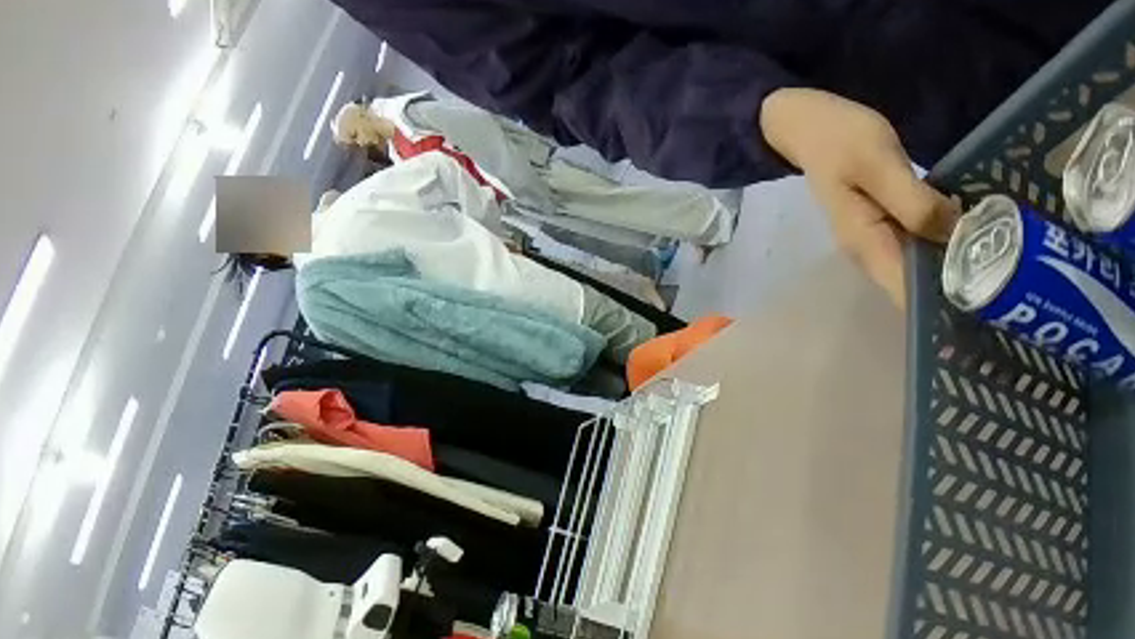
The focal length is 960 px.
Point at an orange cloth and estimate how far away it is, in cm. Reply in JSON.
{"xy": [326, 414], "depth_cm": 197.9}
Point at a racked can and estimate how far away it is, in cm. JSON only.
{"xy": [1019, 272], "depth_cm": 36.2}
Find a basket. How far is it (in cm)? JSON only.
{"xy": [1125, 624], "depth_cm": 38.0}
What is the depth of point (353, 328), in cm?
219.9
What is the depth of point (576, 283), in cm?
233.7
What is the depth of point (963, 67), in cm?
59.7
